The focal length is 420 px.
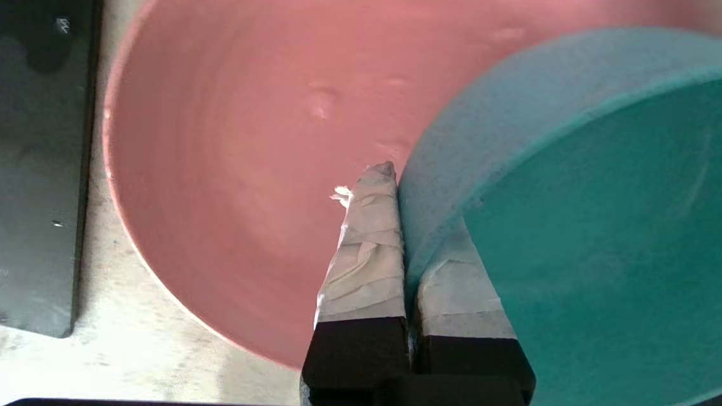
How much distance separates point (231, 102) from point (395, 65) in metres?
0.056

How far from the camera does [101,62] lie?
0.457 feet

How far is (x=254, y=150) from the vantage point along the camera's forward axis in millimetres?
153

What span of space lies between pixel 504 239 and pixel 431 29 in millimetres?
80

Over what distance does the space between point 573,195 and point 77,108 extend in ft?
0.589

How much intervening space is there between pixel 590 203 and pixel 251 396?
22.5 centimetres

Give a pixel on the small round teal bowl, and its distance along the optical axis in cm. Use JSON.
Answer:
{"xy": [586, 219], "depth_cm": 15.2}

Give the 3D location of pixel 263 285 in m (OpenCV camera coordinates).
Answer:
(-0.041, 0.036, 0.180)

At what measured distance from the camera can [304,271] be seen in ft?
0.608

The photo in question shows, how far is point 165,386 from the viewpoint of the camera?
0.838 ft

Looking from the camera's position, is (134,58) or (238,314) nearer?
(134,58)

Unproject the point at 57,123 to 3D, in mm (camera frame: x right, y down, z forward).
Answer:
(-110, -29, 149)

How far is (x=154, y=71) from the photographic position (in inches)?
4.79

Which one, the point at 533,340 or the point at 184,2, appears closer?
the point at 184,2

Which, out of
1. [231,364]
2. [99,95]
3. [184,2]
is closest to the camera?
[184,2]

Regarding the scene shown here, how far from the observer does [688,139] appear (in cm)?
13.3

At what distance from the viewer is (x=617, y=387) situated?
0.466ft

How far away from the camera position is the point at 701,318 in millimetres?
138
